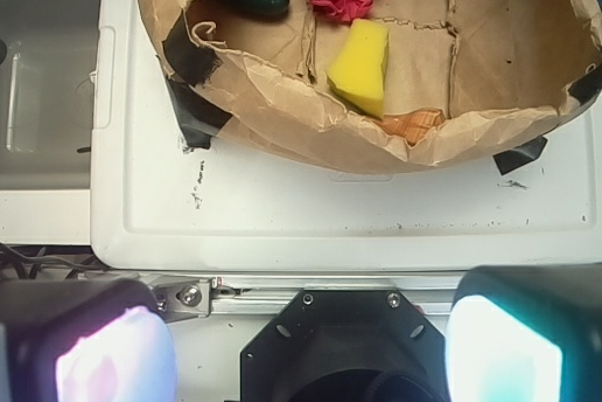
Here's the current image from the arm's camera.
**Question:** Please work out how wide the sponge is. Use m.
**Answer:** 0.037 m

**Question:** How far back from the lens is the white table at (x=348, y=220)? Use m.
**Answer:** 0.288 m

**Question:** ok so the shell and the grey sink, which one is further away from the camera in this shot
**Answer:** the grey sink

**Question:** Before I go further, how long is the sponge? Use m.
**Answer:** 0.060 m

